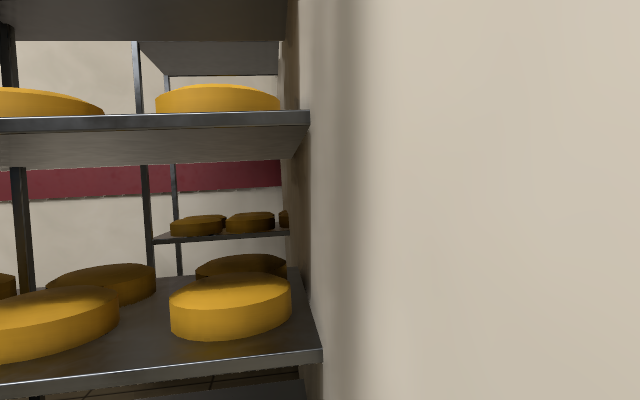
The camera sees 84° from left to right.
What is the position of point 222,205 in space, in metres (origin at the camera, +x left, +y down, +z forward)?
(0.797, 0.045, 2.898)

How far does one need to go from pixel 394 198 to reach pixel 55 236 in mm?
3301

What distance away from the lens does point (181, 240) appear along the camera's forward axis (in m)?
1.704

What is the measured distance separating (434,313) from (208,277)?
30.25 inches

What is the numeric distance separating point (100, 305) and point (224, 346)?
28.9 centimetres

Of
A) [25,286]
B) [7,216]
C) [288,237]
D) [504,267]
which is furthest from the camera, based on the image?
[7,216]

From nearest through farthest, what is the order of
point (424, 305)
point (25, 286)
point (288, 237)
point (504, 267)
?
1. point (504, 267)
2. point (424, 305)
3. point (25, 286)
4. point (288, 237)

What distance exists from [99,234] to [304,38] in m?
2.814

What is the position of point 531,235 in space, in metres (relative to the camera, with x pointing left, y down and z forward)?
(-0.057, 0.009, 0.095)

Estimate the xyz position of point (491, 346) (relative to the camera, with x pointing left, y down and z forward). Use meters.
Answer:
(-0.056, 0.048, 0.116)

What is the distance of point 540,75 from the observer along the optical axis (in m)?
0.088

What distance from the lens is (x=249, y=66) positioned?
2056mm

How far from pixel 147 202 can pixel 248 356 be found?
51.52 inches

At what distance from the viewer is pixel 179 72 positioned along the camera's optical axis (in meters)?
2.094

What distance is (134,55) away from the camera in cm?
164.8

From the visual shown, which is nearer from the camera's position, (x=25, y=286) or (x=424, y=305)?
(x=424, y=305)

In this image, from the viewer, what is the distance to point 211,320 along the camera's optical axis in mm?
658

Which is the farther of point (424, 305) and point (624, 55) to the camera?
point (424, 305)

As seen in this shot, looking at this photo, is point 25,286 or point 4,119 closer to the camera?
point 4,119

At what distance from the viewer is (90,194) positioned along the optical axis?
2.738 meters

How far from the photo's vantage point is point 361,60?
0.833ft

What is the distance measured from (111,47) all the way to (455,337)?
10.967 feet

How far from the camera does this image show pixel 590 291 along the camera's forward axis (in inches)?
3.06
